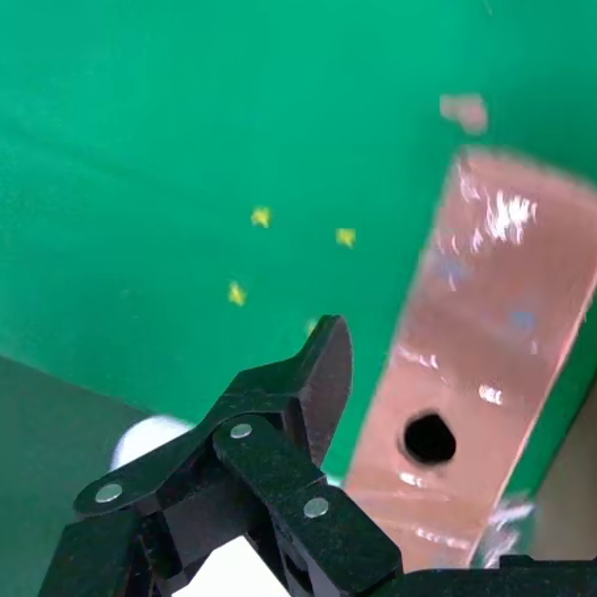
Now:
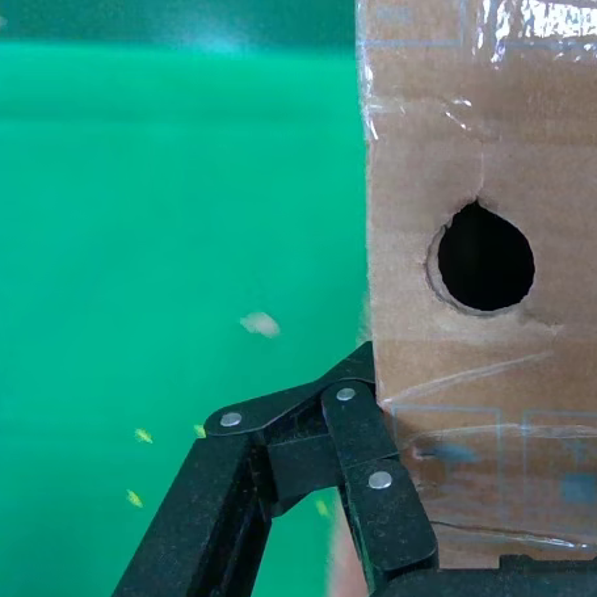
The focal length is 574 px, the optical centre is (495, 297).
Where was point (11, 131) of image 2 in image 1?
out of view
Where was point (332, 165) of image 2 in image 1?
out of view
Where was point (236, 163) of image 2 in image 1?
out of view
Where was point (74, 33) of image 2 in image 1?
out of view
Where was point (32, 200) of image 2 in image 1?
out of view
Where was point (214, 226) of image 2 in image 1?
out of view
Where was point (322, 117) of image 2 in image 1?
out of view
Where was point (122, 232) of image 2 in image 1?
out of view
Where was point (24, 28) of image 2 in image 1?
out of view
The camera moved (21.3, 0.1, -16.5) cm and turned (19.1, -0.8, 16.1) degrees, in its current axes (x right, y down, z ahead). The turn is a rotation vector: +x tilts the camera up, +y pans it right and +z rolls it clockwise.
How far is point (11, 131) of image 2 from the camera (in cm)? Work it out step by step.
In image 1: out of view, so can't triangulate
Depth ≈ 57.2 cm
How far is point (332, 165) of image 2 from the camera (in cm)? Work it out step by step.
In image 1: out of view, so can't triangulate
Depth ≈ 55.9 cm
